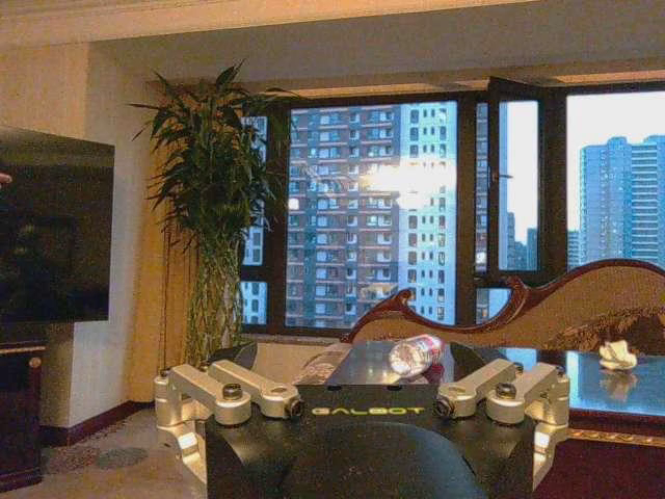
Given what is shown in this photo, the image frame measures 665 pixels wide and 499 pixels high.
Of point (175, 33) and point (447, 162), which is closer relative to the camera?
point (175, 33)

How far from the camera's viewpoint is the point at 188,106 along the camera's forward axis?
2197 millimetres

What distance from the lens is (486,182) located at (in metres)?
2.516

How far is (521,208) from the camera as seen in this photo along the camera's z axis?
2.501m

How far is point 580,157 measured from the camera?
246.5cm

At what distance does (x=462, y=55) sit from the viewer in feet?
6.808

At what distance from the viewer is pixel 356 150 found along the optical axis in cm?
263.5

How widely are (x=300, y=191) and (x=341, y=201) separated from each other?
271 millimetres

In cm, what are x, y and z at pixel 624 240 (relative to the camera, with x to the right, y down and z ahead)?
(174.3, -7.6, 243.0)

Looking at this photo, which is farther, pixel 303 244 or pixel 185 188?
pixel 303 244

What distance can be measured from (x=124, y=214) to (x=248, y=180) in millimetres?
767

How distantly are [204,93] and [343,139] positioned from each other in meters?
0.902

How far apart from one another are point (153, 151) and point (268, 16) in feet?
3.131

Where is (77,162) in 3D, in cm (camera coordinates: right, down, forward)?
(-108.9, -38.6, 173.6)

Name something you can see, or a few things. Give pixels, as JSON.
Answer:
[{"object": "bottle", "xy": [416, 355]}, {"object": "scrap", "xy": [618, 357]}]

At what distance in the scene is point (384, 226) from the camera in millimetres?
2627

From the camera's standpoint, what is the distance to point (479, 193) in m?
2.543
